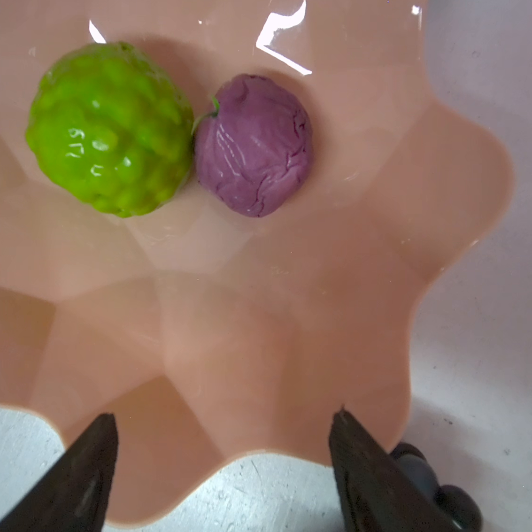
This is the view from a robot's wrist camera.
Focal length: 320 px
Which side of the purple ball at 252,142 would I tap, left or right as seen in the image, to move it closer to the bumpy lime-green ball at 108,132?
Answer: Right
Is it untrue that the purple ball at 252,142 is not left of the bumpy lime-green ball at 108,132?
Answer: No
